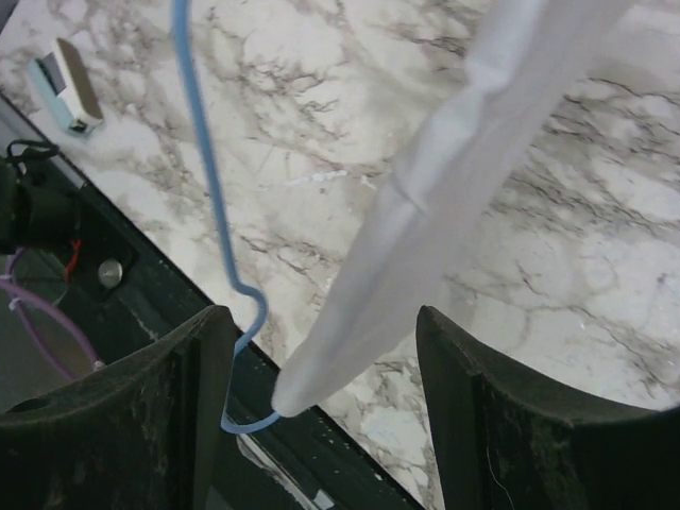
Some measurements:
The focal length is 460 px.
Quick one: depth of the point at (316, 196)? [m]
Approx. 0.409 m.
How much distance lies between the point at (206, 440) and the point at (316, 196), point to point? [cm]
Approx. 30.9 cm.
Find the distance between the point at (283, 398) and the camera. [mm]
Approx. 210 mm.
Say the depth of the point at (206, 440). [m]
Approx. 0.118 m.
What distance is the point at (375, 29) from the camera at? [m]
Approx. 0.400 m.
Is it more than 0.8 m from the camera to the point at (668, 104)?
No.
